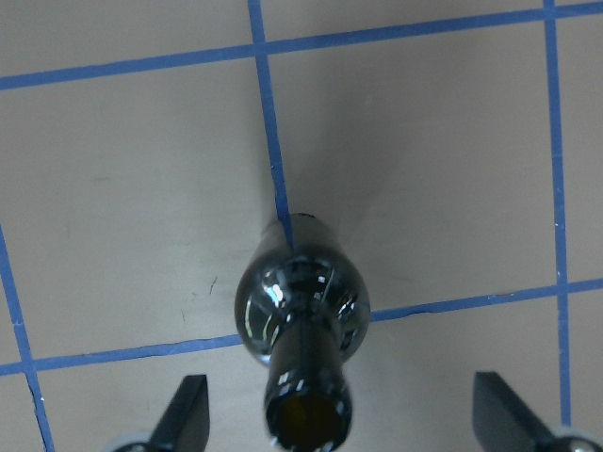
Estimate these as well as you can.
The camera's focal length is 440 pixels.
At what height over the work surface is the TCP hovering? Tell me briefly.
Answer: The drop is 22.2 centimetres.
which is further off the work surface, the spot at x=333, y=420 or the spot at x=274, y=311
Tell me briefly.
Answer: It's the spot at x=333, y=420.
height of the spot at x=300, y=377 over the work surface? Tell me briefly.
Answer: Its height is 21.5 centimetres.
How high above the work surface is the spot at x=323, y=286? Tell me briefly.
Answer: It's 14.6 centimetres up.
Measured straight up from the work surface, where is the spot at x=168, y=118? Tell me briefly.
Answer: Its height is 0.0 centimetres.
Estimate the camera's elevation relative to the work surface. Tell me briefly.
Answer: It's 37.0 centimetres up.
